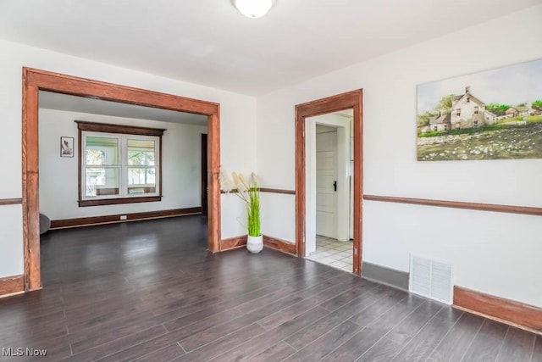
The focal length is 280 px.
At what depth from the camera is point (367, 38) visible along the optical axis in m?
2.66

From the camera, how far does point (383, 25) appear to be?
242 centimetres

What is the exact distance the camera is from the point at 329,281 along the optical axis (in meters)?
3.14

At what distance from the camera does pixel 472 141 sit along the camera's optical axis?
2441mm

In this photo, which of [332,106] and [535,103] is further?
[332,106]

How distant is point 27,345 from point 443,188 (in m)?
3.54

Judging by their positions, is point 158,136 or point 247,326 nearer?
point 247,326

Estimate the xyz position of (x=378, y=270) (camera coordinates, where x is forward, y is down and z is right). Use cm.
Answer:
(310, 99, 120)

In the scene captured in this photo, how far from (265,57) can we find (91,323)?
9.73ft

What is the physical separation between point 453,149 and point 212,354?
8.52ft

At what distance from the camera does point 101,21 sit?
235cm

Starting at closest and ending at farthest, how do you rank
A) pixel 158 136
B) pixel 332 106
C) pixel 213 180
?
pixel 332 106 → pixel 213 180 → pixel 158 136

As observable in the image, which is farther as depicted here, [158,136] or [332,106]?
[158,136]

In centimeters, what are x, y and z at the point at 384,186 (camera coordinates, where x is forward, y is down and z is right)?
(307, 6, 125)

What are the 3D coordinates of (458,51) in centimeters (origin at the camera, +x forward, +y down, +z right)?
(251, -116, 168)

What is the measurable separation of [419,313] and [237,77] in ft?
10.9

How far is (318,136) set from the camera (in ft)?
17.4

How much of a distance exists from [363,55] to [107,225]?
6148 mm

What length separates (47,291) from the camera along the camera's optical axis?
9.28 ft

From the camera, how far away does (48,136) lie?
5.91 m

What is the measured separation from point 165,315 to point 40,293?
145cm

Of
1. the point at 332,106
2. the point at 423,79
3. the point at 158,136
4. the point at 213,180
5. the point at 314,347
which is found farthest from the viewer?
the point at 158,136

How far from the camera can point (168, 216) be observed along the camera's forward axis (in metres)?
7.45
